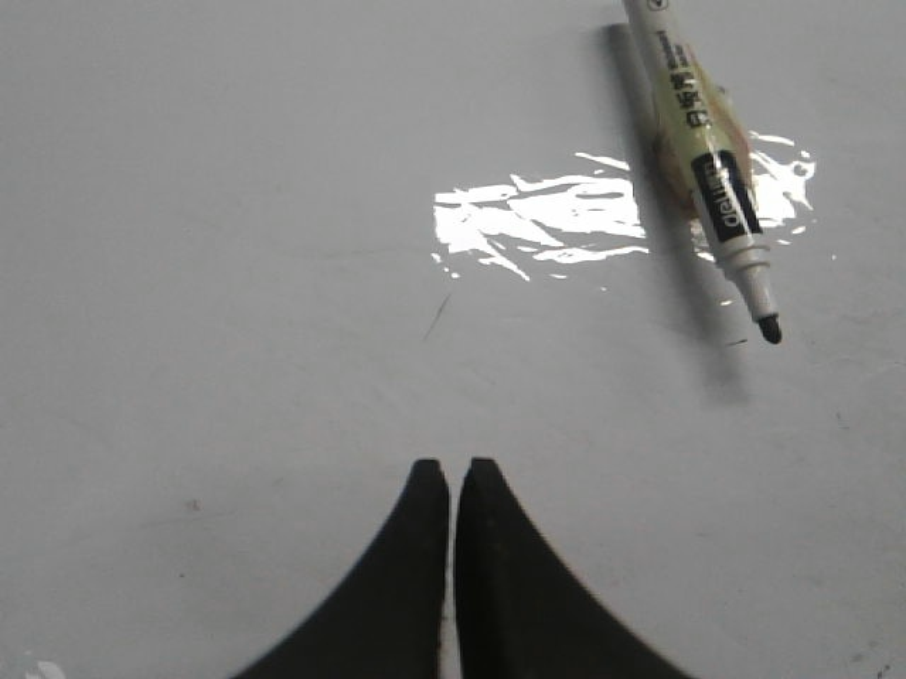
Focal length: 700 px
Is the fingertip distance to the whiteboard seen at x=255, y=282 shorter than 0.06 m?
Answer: No
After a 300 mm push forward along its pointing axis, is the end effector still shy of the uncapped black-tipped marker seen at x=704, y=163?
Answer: No
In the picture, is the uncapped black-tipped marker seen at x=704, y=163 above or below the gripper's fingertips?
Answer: Above
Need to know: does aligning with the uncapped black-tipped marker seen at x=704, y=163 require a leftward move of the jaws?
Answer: No
